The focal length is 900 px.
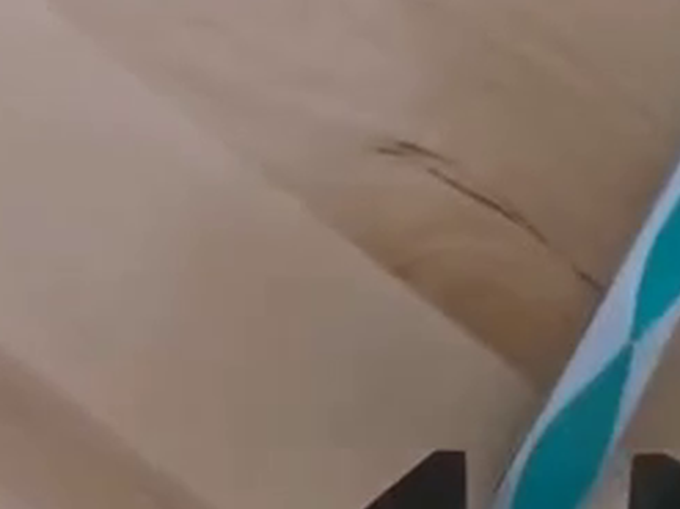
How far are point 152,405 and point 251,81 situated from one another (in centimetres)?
4.5

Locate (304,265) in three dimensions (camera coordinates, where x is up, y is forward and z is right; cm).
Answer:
(-0.2, 11.6, -0.4)

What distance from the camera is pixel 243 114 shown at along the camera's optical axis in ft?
0.377

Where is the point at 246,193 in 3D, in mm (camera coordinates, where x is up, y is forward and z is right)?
(7, 117, -11)

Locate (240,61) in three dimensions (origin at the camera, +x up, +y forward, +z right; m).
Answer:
(0.023, 0.114, -0.011)

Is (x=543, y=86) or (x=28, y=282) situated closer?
(x=543, y=86)

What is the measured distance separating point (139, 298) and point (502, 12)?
0.058 meters

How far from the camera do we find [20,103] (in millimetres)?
122

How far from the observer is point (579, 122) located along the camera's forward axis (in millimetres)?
105

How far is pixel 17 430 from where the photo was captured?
130 mm

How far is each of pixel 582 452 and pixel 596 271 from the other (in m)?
0.023

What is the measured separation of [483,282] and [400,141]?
20 millimetres

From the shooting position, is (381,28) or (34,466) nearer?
(381,28)

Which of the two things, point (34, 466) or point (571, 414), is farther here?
point (34, 466)

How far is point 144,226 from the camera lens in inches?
4.75

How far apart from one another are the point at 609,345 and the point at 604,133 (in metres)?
0.026

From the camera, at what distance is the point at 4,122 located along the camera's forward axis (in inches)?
4.83

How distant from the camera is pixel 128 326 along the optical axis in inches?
4.87

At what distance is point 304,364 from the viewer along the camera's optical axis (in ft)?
0.389

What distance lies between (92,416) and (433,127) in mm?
61

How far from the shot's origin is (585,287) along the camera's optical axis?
0.355 ft
